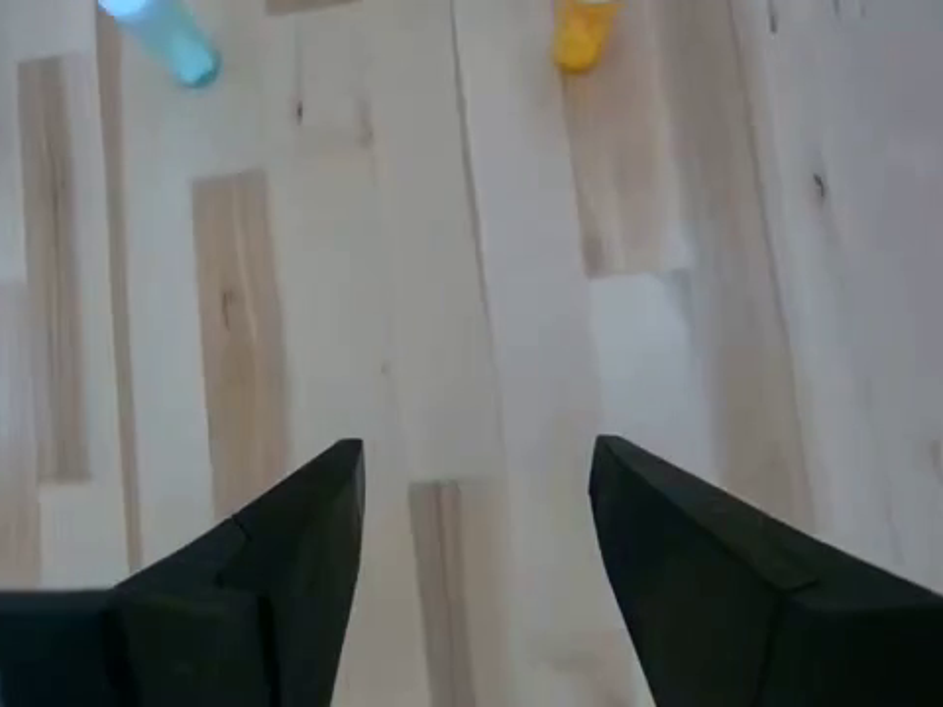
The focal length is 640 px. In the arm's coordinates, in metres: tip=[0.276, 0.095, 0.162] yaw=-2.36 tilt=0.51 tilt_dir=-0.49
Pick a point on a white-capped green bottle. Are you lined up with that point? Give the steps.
White-capped green bottle: pixel (187, 55)
Where the gripper would land: (512, 450)
Gap right in the picture ≈ -0.143 m
Gap up in the picture ≈ 0.176 m
Picture right, in the arm's axes = (cos(yaw), sin(yaw)) = (cos(-2.36), sin(-2.36)) = (-0.710, -0.704)
Picture up, in the arm's axes = (-sin(yaw), cos(yaw)) = (0.704, -0.710)
Move = gap right × picture right + gap up × picture up = -0.143 × (-0.710, -0.704) + 0.176 × (0.704, -0.710) = (0.225, -0.024) m
Target = tip + move = (0.276, 0.095) + (0.225, -0.024) = (0.501, 0.071) m
Distance to move = √(0.225² + (-0.024)²) = 0.226 m
Lined up (within 0.02 m)? 0.226 ≥ 0.02, so no
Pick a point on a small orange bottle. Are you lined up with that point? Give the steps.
Small orange bottle: pixel (576, 36)
Where the gripper would land: (512, 450)
Gap right in the picture ≈ 0.029 m
Gap up in the picture ≈ 0.170 m
Picture right, in the arm's axes = (cos(yaw), sin(yaw)) = (cos(-2.36), sin(-2.36)) = (-0.710, -0.704)
Picture up, in the arm's axes = (-sin(yaw), cos(yaw)) = (0.704, -0.710)
Move = gap right × picture right + gap up × picture up = 0.029 × (-0.710, -0.704) + 0.170 × (0.704, -0.710) = (0.099, -0.141) m
Target = tip + move = (0.276, 0.095) + (0.099, -0.141) = (0.375, -0.046) m
Distance to move = √(0.099² + (-0.141)²) = 0.172 m
Lined up (within 0.02 m)? 0.172 ≥ 0.02, so no
